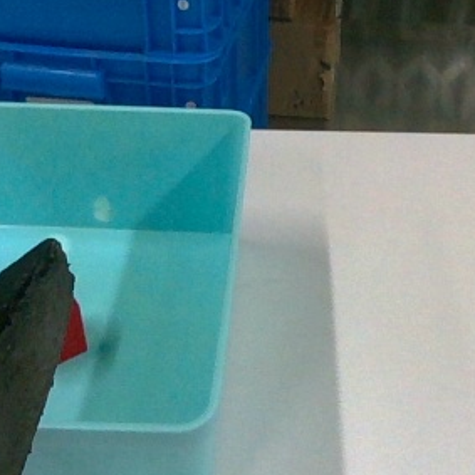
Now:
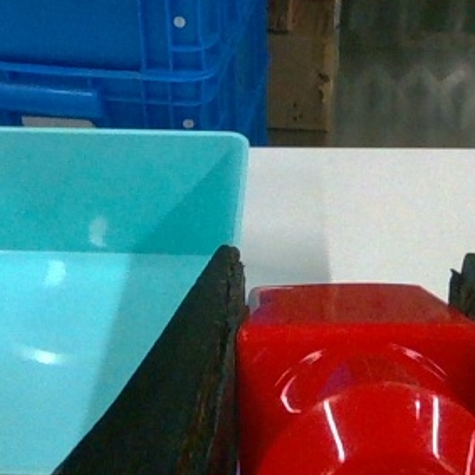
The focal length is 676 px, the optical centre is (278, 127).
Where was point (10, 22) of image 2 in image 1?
[16, 3]
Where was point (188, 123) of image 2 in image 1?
[191, 104]
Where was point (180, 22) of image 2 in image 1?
[183, 5]
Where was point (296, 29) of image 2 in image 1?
[298, 17]
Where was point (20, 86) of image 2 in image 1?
[25, 67]
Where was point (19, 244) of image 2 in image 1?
[23, 219]
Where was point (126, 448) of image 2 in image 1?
on the gripper
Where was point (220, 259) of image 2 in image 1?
on the gripper
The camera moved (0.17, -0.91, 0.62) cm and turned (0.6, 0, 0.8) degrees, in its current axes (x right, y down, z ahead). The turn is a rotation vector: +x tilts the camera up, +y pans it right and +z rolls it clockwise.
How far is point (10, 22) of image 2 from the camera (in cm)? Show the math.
Same point in image 1: (16, 3)
Lens distortion: small
With the camera's turn undone = (16, 3) rotated by (-0.6, 0, -0.8) degrees = (15, 14)
Shift in y = 14 − 22 = -8 px, too small to triangulate
Estimated depth ≈ 63.3 cm
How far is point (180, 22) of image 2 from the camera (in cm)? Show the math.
Same point in image 1: (183, 5)
Lens distortion: small
With the camera's turn undone = (183, 5) rotated by (-0.6, 0, -0.8) degrees = (182, 14)
Shift in y = 14 − 22 = -8 px, too small to triangulate
Estimated depth ≈ 61.4 cm
